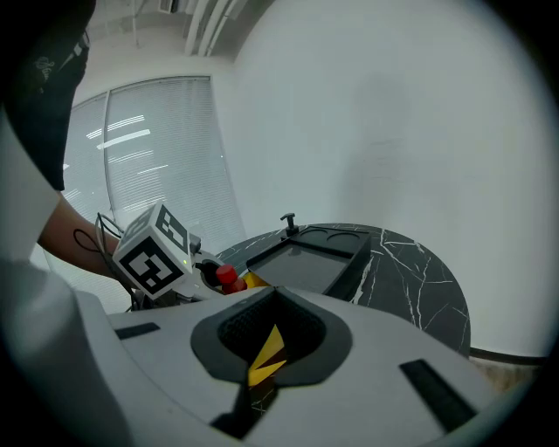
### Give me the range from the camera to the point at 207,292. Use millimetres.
152mm

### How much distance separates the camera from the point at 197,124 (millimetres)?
969mm

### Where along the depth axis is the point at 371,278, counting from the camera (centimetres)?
25.9cm

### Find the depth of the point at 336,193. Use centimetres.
67.3cm

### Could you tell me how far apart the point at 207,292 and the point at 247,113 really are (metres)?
1.315m

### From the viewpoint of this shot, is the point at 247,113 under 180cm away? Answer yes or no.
Yes

